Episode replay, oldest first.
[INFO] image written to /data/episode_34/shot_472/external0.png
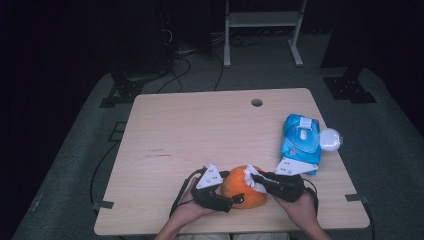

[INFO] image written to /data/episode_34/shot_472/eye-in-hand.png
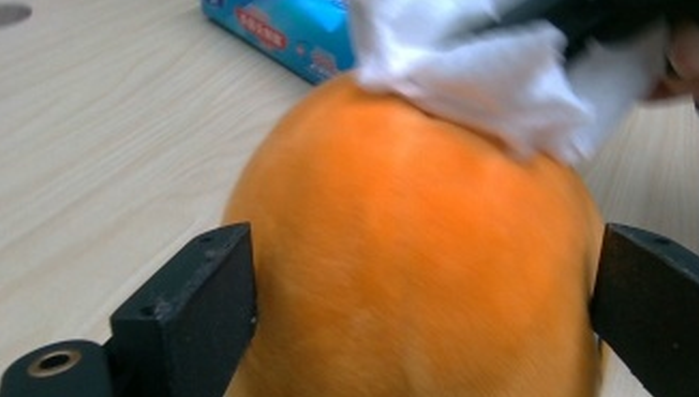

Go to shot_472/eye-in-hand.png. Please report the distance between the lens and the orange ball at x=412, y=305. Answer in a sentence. The estimated depth of the orange ball at x=412, y=305 from the camera is 3.1 in.
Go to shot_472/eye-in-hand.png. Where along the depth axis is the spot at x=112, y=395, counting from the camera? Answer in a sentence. The distance from the camera to the spot at x=112, y=395 is 2.2 in.
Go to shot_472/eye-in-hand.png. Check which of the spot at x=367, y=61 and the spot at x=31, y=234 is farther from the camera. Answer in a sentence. Depth comparison of the spot at x=367, y=61 and the spot at x=31, y=234: the farther is the spot at x=31, y=234.
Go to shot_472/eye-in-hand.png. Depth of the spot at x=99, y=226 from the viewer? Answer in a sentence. The estimated depth of the spot at x=99, y=226 from the camera is 9.0 in.
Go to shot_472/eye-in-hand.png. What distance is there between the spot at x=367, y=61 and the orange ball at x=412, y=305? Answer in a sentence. The distance separating the spot at x=367, y=61 and the orange ball at x=412, y=305 is roughly 2.2 in.
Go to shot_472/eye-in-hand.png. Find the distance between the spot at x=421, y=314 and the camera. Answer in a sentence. The z-distance from the camera to the spot at x=421, y=314 is 3.2 in.
